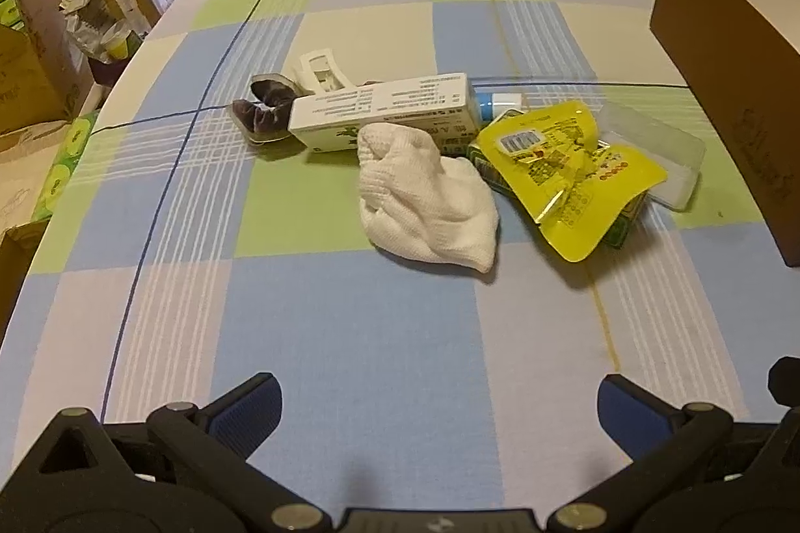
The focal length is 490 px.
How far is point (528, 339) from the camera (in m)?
0.258
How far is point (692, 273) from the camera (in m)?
0.284
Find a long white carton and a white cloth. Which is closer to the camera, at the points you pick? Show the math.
Long white carton: pixel (382, 107), depth ≈ 29.6 cm
White cloth: pixel (428, 198), depth ≈ 25.7 cm
Depths: 25.7 < 29.6
Answer: white cloth
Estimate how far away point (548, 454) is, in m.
0.219
